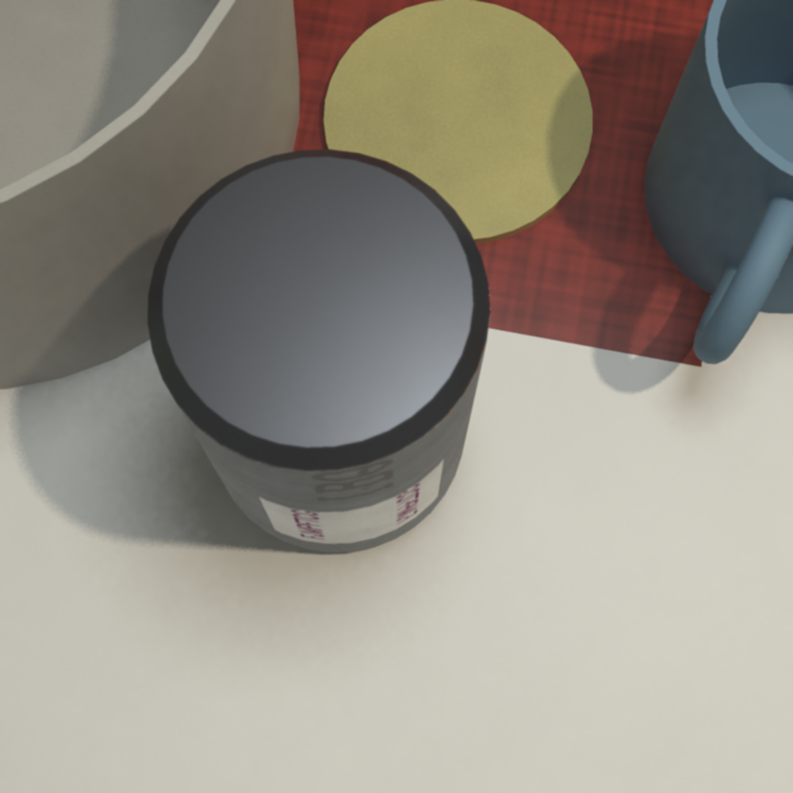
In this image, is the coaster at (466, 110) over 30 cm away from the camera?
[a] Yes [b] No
[a]
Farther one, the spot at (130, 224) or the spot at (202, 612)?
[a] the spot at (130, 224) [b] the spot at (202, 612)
[b]
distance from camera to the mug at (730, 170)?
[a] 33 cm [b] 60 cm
[a]
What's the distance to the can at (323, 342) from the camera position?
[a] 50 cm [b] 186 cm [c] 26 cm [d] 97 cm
[c]
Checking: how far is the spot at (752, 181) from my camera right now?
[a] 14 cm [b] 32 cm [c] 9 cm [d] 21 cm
[b]
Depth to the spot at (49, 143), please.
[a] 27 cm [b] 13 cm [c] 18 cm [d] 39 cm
[d]
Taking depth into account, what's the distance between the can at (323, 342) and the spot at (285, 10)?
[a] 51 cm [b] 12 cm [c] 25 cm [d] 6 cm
[b]
